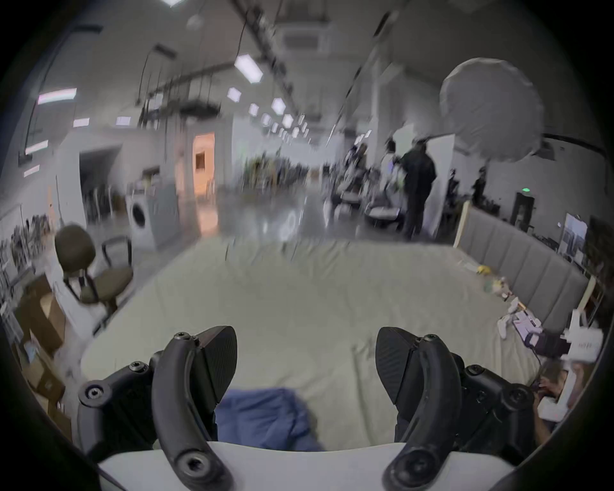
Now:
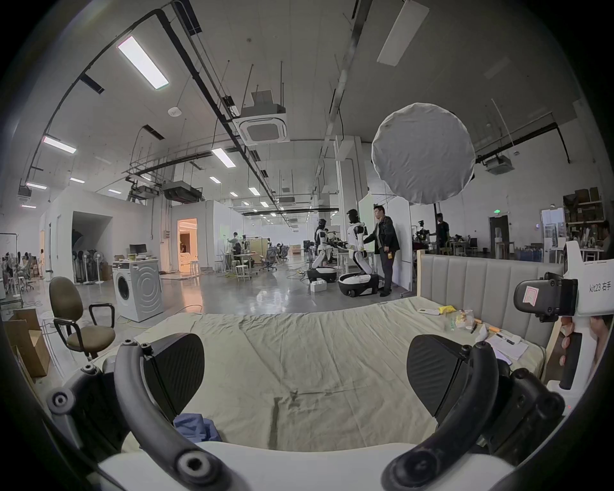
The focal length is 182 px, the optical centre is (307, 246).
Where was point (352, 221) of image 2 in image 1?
[388, 152]
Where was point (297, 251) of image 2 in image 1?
[316, 172]
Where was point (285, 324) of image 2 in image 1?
[331, 254]
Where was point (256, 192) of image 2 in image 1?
[280, 108]
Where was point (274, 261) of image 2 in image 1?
[294, 181]
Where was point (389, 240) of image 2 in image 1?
[426, 181]
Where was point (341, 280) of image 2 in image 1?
[368, 210]
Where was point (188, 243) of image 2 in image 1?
[203, 160]
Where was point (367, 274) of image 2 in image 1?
[395, 209]
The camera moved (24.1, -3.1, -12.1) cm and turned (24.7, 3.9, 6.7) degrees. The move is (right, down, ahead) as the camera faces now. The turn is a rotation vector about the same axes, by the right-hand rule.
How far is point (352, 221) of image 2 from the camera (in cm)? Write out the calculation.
Match in image 1: (388, 152)
Lens distortion: too large to triangulate
Depth ≈ 326.6 cm
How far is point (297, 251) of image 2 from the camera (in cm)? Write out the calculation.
Match in image 1: (316, 172)
Lens distortion: small
Corrected for the turn = (316, 172) rotated by (-24.7, -3.9, -6.7) degrees = (300, 254)
Disparity in x = 300 − 297 = 3 px, too small to triangulate
Depth ≈ 748.1 cm
